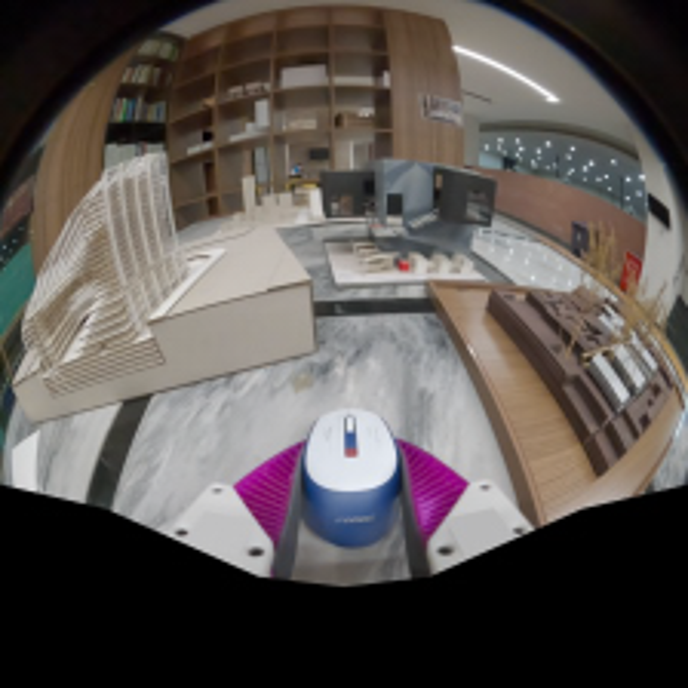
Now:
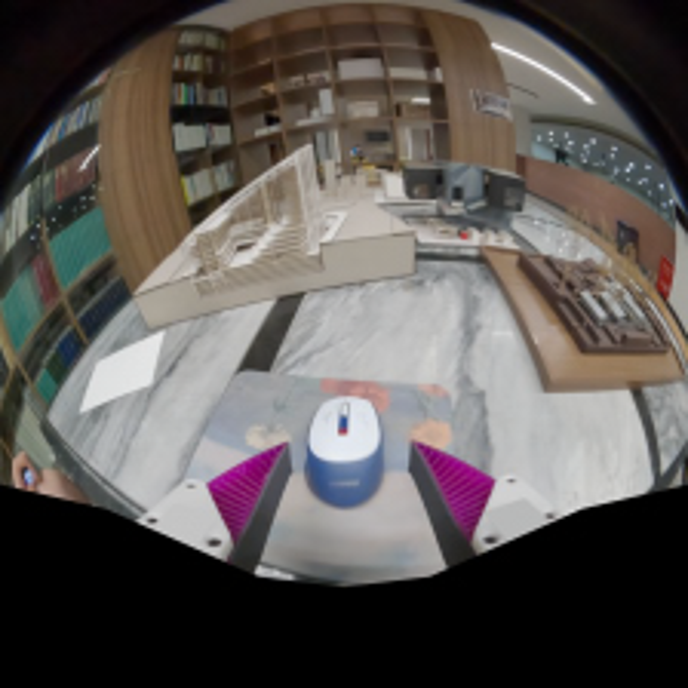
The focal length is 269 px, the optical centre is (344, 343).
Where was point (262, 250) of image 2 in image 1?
[86, 336]
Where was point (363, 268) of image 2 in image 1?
[227, 353]
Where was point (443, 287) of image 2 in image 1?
[366, 374]
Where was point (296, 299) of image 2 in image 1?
[142, 405]
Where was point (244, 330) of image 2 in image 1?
[86, 456]
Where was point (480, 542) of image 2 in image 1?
on the gripper
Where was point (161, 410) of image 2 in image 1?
out of view
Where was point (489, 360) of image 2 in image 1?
hidden
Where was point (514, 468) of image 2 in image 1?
out of view
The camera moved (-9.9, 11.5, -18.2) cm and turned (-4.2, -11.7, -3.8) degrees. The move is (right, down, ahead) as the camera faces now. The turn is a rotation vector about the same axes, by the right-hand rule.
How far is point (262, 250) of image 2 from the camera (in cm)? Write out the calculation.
Match in image 1: (86, 336)
Lens distortion: too large to triangulate
Depth ~ 41.6 cm
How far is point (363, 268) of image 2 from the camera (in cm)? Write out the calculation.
Match in image 1: (227, 353)
Lens distortion: too large to triangulate
Depth ~ 46.0 cm
